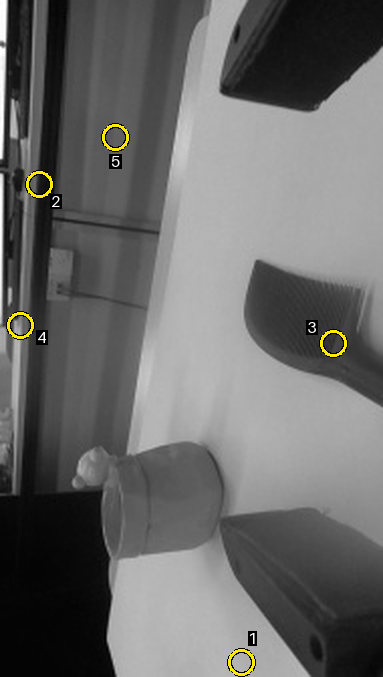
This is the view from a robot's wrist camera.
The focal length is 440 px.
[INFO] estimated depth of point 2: 130 cm.
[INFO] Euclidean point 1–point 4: 135 cm.
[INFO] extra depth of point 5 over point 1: 110 cm.
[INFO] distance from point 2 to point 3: 128 cm.
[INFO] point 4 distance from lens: 147 cm.
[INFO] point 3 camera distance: 22 cm.
